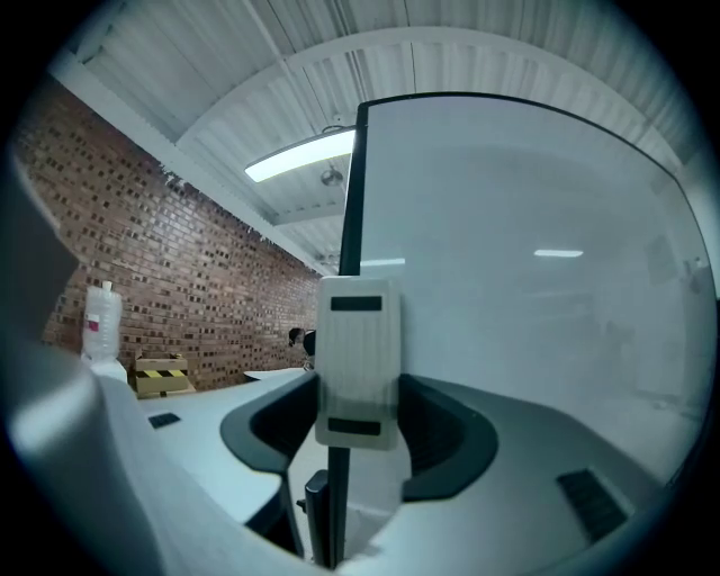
[INFO] point (304, 212) camera distance: 2.40 metres
[INFO] the eraser @ (359, 360) distance to camera: 0.09 metres
[INFO] nearer item, point (281, 134) vs point (278, 300): point (281, 134)
[INFO] estimated depth of point (332, 288): 0.10 metres
[INFO] point (314, 219) range from camera: 2.36 metres
[INFO] distance from camera to point (368, 386): 0.09 metres
[INFO] camera-to-point (254, 295) distance: 2.15 metres
